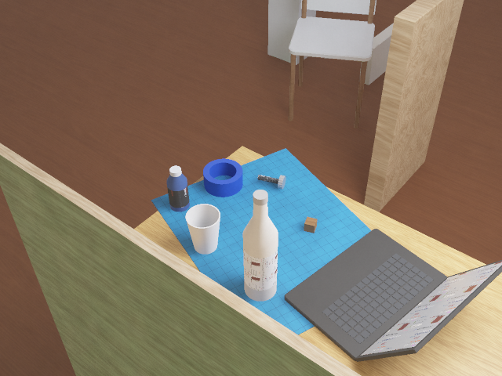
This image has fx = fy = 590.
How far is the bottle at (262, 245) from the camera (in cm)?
124.9
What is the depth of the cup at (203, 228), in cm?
148.1
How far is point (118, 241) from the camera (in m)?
0.929
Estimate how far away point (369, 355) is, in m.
1.184
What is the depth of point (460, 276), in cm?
131.6
